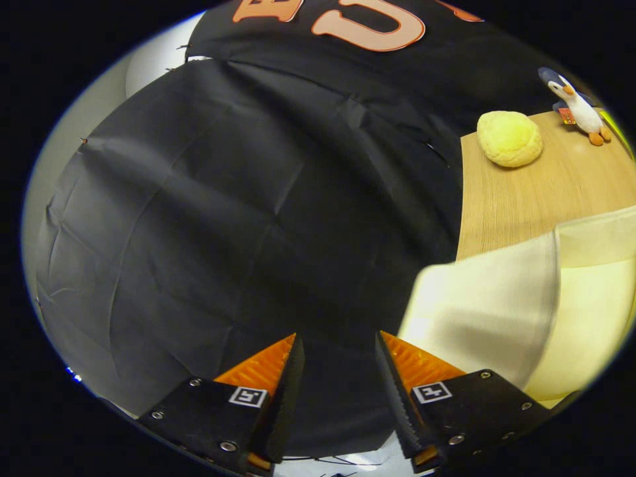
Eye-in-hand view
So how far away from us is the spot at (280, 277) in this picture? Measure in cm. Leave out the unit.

59.4

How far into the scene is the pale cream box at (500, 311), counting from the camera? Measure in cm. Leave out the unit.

26.3

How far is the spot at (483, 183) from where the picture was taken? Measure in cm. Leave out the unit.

39.6

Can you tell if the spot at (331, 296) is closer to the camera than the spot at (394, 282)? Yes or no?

Yes

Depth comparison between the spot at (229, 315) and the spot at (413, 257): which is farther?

spot at (413, 257)

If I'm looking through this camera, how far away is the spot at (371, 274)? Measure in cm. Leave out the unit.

73.4

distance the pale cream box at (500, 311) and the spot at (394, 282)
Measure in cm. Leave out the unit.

51.3

